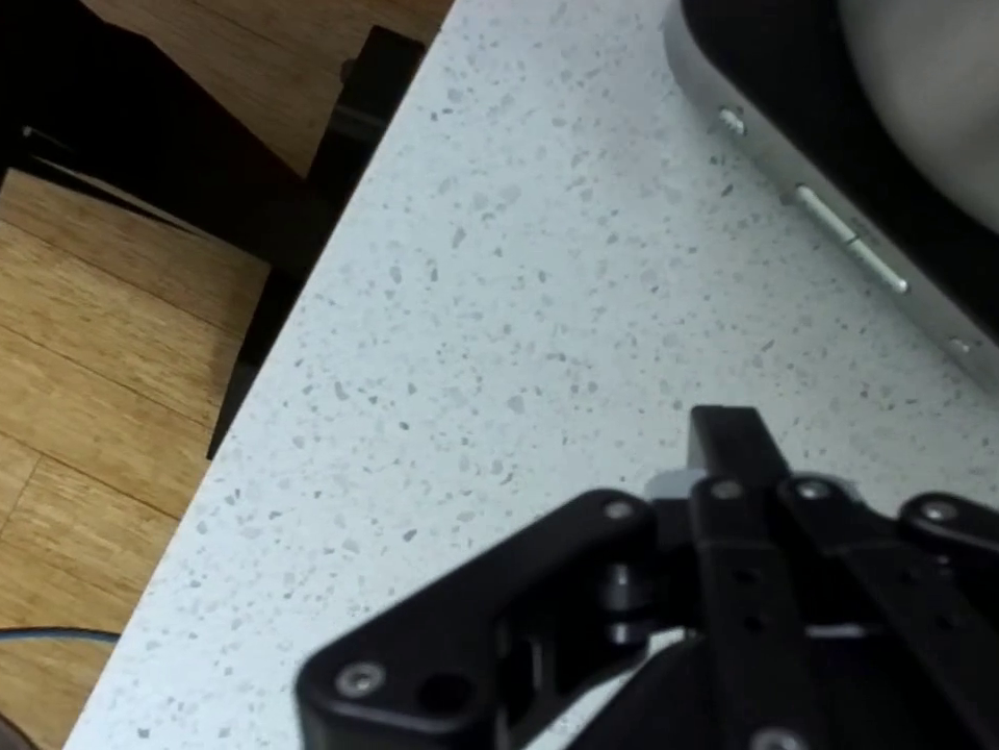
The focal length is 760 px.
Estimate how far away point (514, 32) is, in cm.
22.6
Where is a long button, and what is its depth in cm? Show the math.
Pixel: (807, 196)
Edges: (797, 188), (851, 241)
Size in pixels = √((851 − 797)² + (241 − 188)²) = 76 px
Physical size ≈ 2.0 cm
Depth = focal length × physical size ÷ size in pixels = 760 × 2.0 ÷ 76 = 20.0 cm
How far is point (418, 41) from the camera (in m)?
1.08
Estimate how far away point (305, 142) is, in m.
1.09
